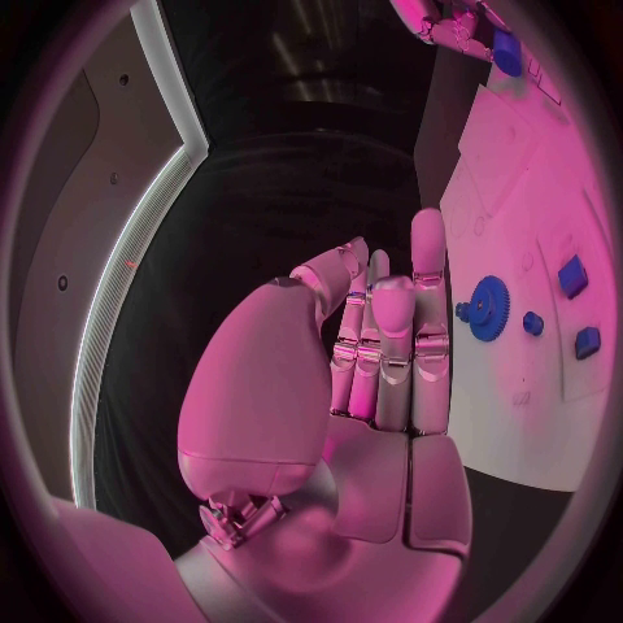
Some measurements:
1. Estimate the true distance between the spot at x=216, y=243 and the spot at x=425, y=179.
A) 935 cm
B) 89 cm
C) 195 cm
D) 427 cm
B
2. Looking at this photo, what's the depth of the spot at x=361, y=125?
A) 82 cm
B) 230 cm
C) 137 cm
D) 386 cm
A
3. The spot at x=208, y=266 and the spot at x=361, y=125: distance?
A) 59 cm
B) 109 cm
B
